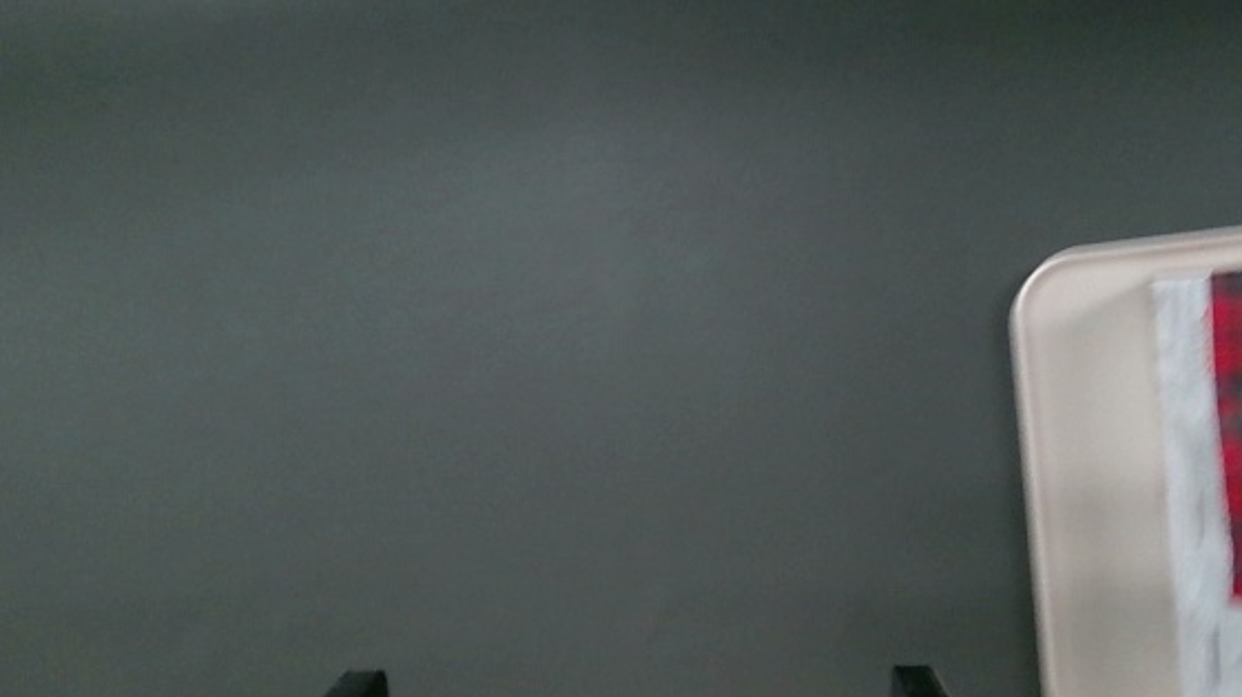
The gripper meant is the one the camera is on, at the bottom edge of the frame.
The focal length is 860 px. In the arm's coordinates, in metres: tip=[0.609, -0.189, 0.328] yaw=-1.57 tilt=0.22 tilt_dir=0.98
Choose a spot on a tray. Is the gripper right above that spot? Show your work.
Tray: pixel (1101, 496)
Going straight down, the gripper lands at: (777, 463)
Offset right in the picture ≈ 0.171 m
Offset up in the picture ≈ -0.016 m
Picture right, in the arm's axes = (cos(yaw), sin(yaw)) = (cos(-1.57), sin(-1.57)) = (0.001, -1.000)
Picture up, in the arm's axes = (-sin(yaw), cos(yaw)) = (1.000, 0.001)
Move = offset right × picture right + offset up × picture up = 0.171 × (0.001, -1.000) + (-0.016) × (1.000, 0.001) = (-0.016, -0.171) m
Goal = tip + move = (0.609, -0.189) + (-0.016, -0.171) = (0.593, -0.360) m
Length of the move = √((-0.016)² + (-0.171)²) = 0.172 m
Lined up (within 0.02 m)? 0.172 ≥ 0.02, so no
